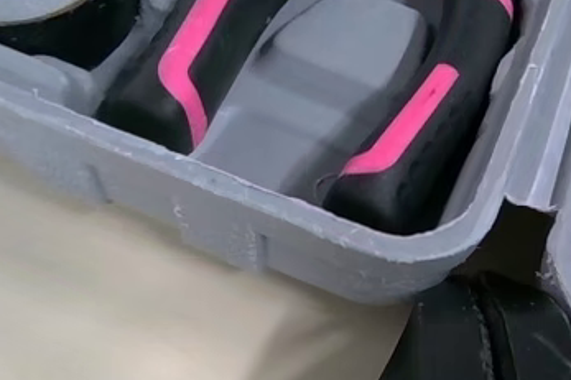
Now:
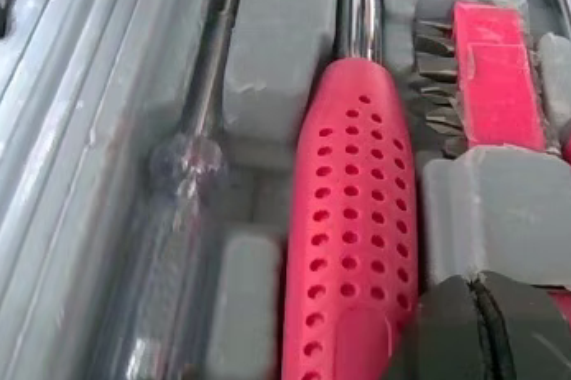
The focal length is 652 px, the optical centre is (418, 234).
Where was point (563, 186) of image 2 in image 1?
out of view
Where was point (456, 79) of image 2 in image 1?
out of view
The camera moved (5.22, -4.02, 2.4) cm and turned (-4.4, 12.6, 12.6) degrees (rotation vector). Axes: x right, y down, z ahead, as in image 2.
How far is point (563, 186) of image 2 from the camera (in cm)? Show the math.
In image 1: out of view, so can't triangulate
Depth ≈ 11.8 cm
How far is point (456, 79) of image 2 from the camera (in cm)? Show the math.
In image 1: out of view, so can't triangulate
Depth ≈ 13.4 cm
